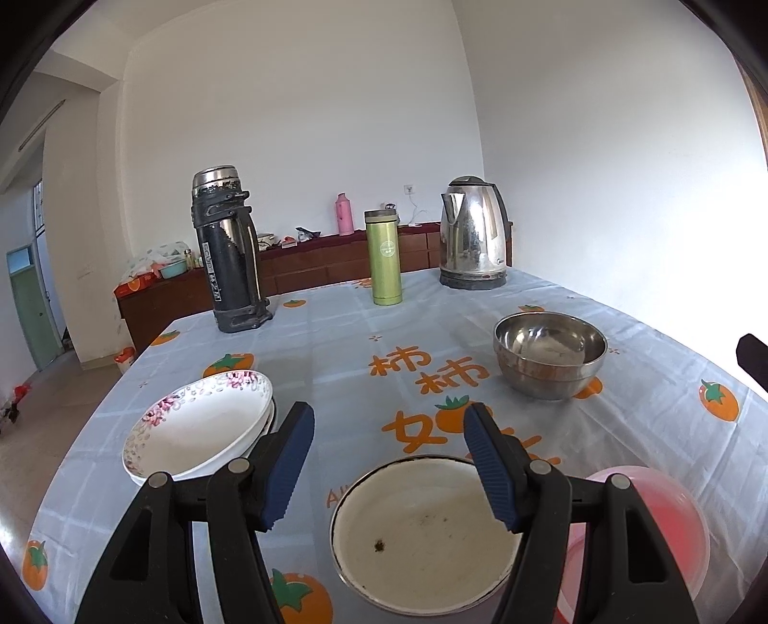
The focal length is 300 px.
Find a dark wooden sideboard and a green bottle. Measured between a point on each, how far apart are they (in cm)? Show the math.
Dark wooden sideboard: at (334, 258), depth ≈ 220.4 cm
Green bottle: at (379, 222), depth ≈ 52.2 cm
Offset in the image plane ≈ 52.3 cm
Depth offset = 220.4 - 52.2 = 168.2 cm
Straight-line distance = sqrt(offset in the image plane^2 + depth offset^2) = sqrt(52.3^2 + 168.2^2) = 176.1 cm
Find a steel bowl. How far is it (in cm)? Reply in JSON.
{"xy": [550, 356], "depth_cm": 28.6}
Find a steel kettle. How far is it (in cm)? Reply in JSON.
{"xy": [475, 233], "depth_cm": 59.1}
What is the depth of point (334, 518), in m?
0.14
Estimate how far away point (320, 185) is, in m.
2.28
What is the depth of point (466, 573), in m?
0.13
